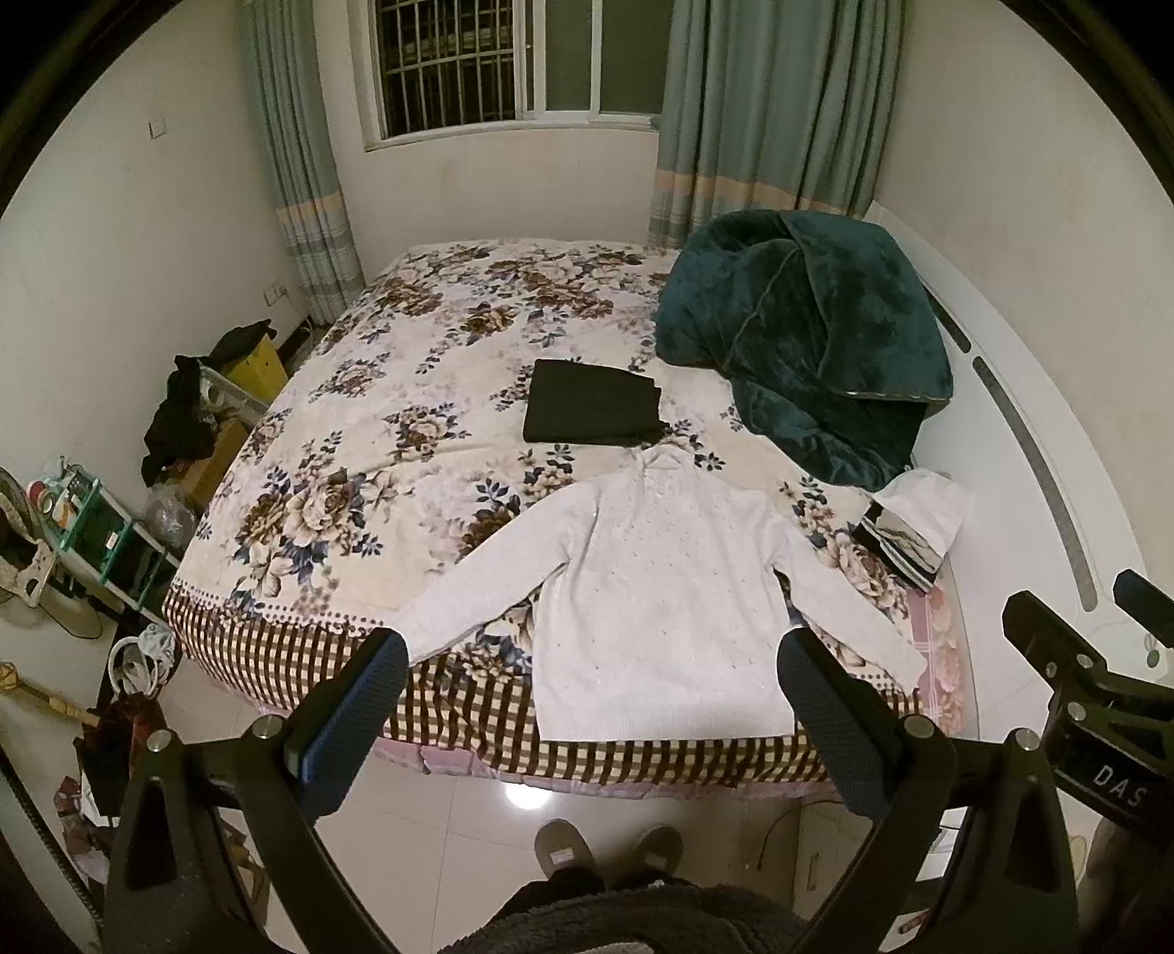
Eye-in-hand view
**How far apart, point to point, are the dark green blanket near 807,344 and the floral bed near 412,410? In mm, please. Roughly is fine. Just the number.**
971

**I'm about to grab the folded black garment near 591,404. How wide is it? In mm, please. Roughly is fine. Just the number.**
294

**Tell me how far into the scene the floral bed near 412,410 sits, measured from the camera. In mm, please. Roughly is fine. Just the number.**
996

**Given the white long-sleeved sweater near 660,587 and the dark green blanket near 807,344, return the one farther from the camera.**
dark green blanket

